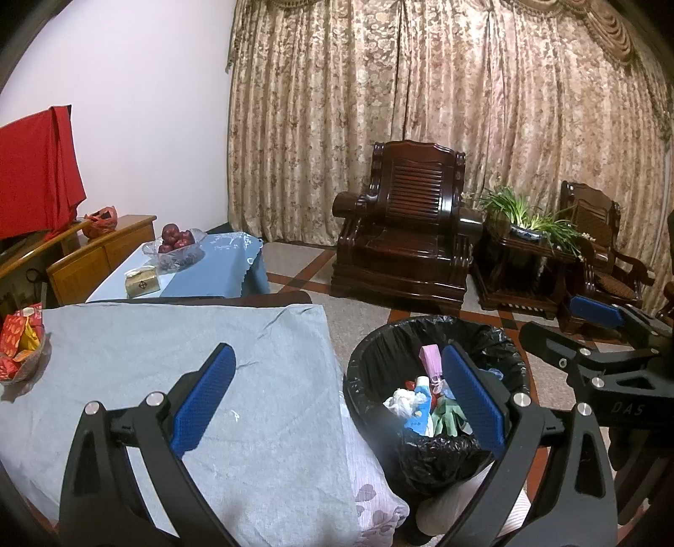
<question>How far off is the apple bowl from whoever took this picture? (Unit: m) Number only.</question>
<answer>0.79</answer>
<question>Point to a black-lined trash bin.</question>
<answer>x=367, y=362</answer>
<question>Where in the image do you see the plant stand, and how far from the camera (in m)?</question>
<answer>x=527, y=244, 1.26 metres</answer>
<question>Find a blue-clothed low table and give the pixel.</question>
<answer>x=228, y=257</answer>
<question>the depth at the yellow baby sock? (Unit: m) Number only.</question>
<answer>No yellow baby sock visible</answer>
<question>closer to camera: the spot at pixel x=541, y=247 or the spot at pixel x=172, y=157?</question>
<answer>spot at pixel x=541, y=247</answer>
